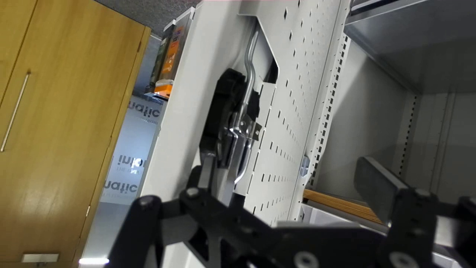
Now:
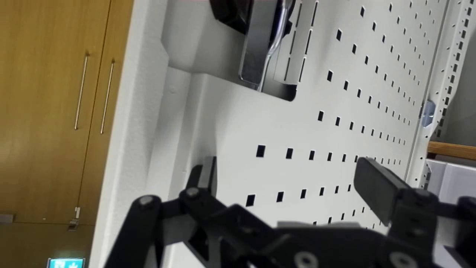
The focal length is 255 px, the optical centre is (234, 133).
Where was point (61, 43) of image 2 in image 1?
out of view
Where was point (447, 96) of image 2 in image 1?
[318, 153]
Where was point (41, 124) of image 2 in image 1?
out of view
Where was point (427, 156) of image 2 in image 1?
[303, 200]
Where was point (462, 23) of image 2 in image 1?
[329, 101]
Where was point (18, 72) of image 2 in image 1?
out of view
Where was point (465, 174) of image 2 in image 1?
[323, 217]
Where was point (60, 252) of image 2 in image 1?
out of view
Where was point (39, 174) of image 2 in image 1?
out of view
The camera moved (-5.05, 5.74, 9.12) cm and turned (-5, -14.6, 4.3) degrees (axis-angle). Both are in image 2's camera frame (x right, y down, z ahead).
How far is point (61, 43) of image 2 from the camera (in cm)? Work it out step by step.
Match in image 1: out of view, so can't triangulate
Depth by eye ≈ 216.3 cm
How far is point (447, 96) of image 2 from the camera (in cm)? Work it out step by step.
Match in image 1: (318, 153)
Lens distortion: small
With the camera's turn undone = (318, 153) rotated by (5, 14.6, -4.3) degrees = (399, 122)
Parallax in x = 399 - 447 = -48 px
Pixels from centre = 399 - 234 = 165 px
Depth = (focal length · move right - pixels from centre · move ahead) / parallax = (255 · (-5.05) - 165 · 9.12) / (-48) = (-1287.75 - 1504.8) / (-48) = -2792.55 / (-48) = 58.2 cm
